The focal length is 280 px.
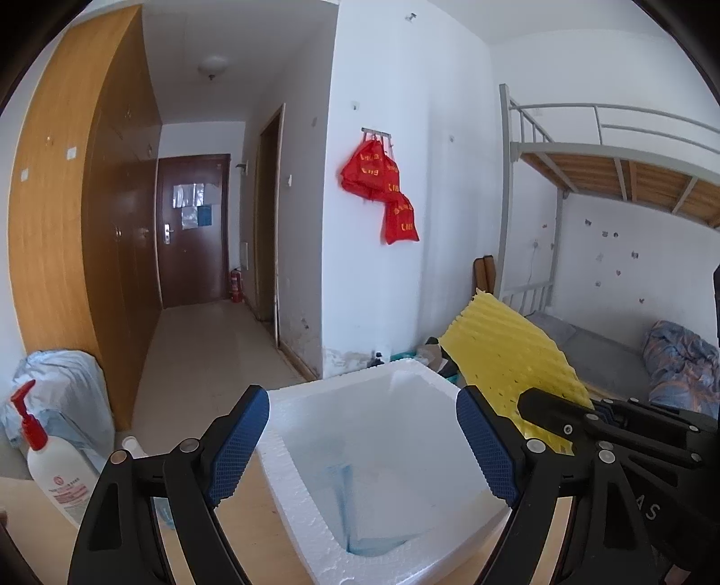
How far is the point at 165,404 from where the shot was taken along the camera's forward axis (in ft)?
4.53

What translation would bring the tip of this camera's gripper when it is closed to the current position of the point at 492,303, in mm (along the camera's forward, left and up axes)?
(11, -72, 40)

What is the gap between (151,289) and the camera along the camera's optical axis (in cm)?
246.7

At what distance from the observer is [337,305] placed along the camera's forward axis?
5.027ft

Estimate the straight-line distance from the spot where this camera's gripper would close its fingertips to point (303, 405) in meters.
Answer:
0.11

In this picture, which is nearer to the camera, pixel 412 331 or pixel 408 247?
pixel 408 247

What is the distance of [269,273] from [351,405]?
2.49 m

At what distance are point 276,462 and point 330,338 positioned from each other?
1.43 meters

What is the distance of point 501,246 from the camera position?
1207mm

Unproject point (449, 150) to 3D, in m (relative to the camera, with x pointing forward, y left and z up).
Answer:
(1.651, -0.623, 1.154)

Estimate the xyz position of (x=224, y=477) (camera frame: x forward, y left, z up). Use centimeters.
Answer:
(6.7, 4.3, -5.1)

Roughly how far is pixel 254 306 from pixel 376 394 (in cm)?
295.6

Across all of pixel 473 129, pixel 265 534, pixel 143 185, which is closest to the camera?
pixel 265 534

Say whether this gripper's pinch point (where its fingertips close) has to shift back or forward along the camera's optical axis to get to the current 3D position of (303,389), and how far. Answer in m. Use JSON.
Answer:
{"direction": "forward", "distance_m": 0.096}

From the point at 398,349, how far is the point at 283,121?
193.0 centimetres

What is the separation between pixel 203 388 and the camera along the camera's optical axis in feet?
5.30

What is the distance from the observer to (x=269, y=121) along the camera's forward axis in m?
1.95

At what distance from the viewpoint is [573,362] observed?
3.630 ft

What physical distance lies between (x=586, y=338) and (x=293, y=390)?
193.6 centimetres

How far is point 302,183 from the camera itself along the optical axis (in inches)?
58.89

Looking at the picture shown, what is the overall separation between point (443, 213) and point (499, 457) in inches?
76.01

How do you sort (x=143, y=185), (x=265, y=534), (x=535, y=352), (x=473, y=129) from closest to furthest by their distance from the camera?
(x=535, y=352), (x=265, y=534), (x=473, y=129), (x=143, y=185)

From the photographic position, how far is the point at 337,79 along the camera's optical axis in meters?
1.09

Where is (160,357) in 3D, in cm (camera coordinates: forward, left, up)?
(190.4, 173.0, -38.1)

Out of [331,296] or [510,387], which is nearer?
[510,387]

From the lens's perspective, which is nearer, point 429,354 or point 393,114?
point 393,114

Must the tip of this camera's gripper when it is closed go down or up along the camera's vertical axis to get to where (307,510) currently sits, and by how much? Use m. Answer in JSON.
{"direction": "down", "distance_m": 0.068}
